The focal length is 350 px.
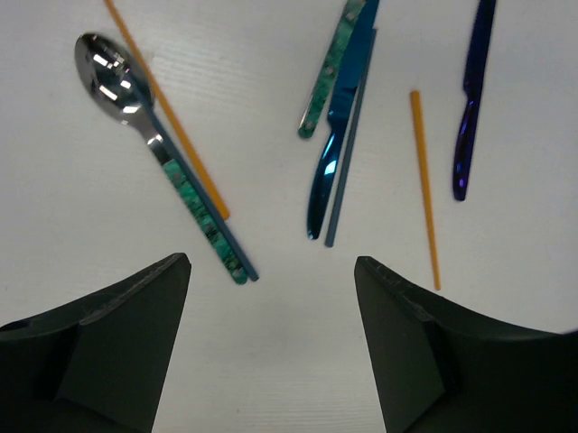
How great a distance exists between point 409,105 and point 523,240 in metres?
0.18

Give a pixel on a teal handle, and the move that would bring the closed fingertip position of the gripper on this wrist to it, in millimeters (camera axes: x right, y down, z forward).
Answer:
[201, 208], offset (-60, -27, 126)

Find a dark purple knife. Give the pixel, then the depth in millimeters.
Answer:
[470, 108], 317 millimeters

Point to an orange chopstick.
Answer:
(176, 125)

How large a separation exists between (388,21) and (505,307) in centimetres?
30.0

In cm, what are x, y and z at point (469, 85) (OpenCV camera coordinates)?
(16.4, -12.3, 31.3)

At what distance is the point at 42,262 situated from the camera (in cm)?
26.5

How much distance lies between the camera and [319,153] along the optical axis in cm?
29.6

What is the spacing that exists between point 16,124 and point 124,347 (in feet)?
0.78

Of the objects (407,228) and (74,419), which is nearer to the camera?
(74,419)

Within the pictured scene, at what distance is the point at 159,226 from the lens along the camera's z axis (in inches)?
10.97

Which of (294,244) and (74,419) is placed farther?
(294,244)

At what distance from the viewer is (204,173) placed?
0.28 meters

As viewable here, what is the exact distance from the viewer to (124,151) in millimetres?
265

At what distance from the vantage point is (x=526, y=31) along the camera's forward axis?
31.9cm

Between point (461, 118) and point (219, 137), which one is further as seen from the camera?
point (461, 118)

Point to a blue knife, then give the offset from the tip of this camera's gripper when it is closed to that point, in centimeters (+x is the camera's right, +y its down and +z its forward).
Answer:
(339,135), offset (5.0, -8.9, 14.6)

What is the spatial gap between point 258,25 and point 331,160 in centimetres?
11.9

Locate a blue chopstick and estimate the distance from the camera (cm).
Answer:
[349, 152], 30.0 cm

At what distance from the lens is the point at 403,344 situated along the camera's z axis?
0.306 feet

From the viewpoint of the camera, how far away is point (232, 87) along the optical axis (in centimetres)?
27.4

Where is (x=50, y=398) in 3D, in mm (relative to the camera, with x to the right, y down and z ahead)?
(-43, 32, 64)
